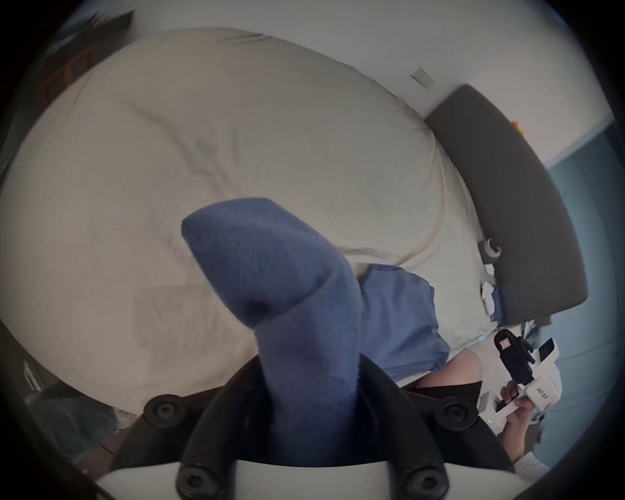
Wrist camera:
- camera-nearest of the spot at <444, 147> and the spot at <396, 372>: the spot at <396, 372>
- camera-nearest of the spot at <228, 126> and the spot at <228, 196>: the spot at <228, 196>
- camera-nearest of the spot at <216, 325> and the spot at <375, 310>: the spot at <216, 325>
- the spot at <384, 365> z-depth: 220 mm
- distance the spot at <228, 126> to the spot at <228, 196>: 155 mm
